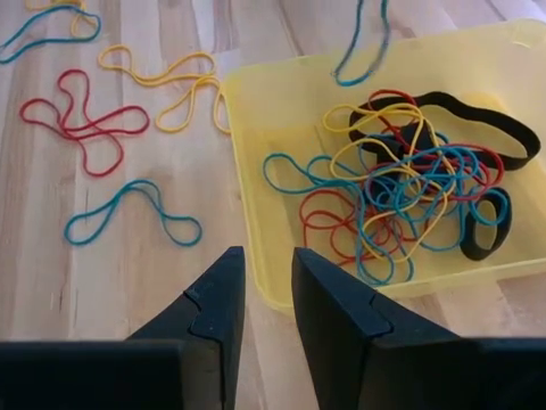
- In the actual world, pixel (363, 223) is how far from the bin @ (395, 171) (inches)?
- About 1.8 inches.
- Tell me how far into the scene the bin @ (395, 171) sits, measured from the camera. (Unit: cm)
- About 28.4 centimetres.
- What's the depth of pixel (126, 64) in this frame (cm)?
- About 38.2 centimetres.
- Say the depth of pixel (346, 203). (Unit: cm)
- About 30.0 centimetres.
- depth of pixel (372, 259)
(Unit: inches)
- About 11.0 inches.
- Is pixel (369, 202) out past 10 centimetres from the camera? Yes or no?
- Yes.
